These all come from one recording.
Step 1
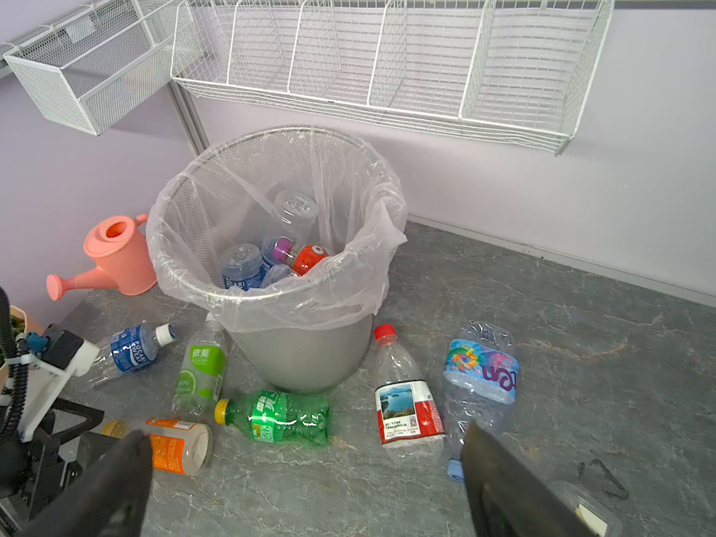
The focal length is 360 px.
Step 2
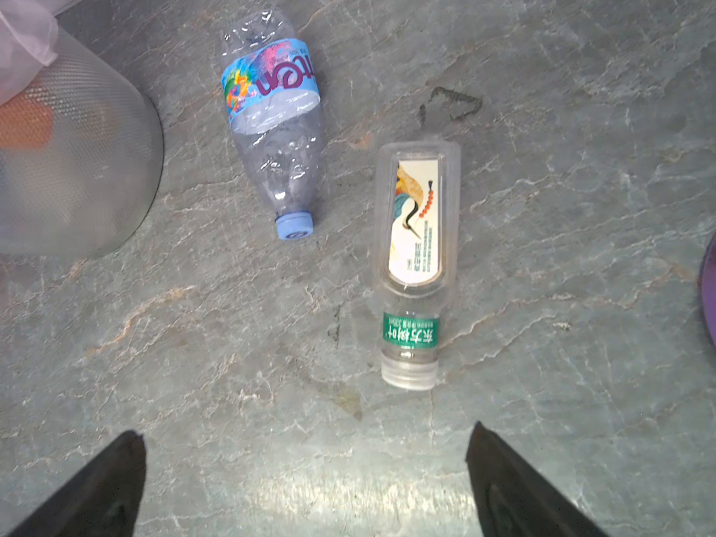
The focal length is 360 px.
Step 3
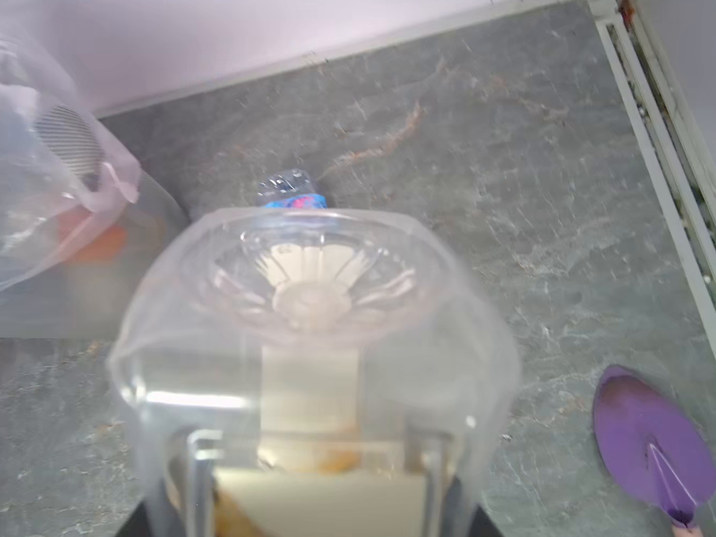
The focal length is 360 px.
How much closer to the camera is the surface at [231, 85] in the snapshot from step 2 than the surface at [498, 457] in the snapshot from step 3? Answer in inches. 2.8
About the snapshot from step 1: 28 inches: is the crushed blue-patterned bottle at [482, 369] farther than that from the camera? no
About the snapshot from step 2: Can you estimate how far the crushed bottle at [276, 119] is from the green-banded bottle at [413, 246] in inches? 6.2
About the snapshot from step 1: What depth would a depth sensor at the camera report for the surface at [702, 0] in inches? 15.0
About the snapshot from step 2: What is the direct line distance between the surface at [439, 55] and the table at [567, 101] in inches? 4.1
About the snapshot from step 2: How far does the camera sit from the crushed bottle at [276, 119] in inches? 11.8
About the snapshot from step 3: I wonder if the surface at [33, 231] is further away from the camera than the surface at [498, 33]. no
